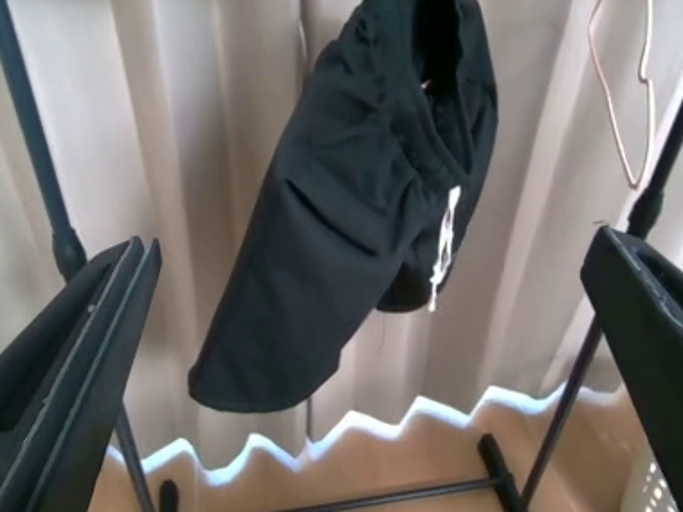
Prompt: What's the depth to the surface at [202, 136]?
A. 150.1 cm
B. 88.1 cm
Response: B.

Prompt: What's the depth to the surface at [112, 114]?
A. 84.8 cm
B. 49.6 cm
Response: A.

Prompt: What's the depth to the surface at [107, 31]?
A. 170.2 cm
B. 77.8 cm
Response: B.

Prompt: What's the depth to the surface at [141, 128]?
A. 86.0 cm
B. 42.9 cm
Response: A.

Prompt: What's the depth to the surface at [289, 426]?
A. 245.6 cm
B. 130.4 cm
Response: B.

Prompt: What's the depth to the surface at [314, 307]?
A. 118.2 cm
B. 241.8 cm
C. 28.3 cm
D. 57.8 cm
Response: D.

